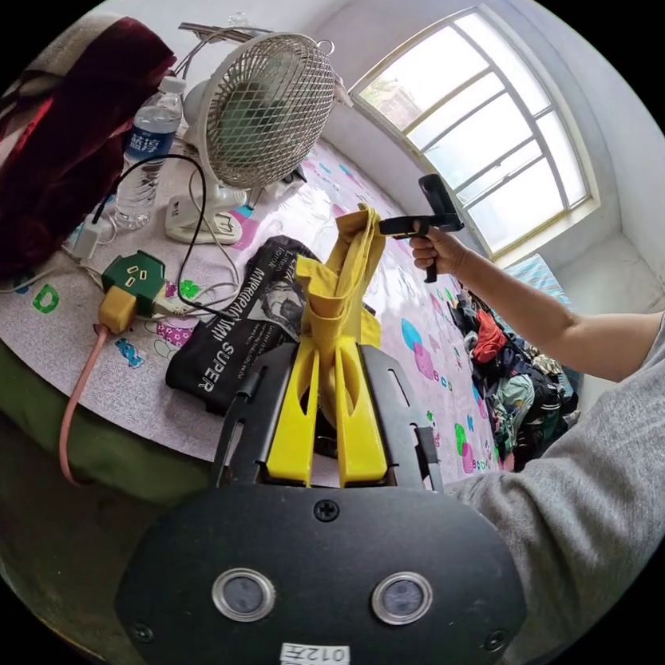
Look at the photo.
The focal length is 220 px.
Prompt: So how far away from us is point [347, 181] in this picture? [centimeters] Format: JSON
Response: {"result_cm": 113.1}

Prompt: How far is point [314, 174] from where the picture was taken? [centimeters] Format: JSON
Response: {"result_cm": 85.2}

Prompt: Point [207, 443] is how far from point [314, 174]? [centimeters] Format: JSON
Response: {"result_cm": 104.5}

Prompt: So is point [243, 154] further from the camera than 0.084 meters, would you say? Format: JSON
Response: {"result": true}

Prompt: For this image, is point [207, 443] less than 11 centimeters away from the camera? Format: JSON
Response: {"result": false}

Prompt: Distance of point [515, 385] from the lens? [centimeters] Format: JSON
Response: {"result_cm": 110.8}

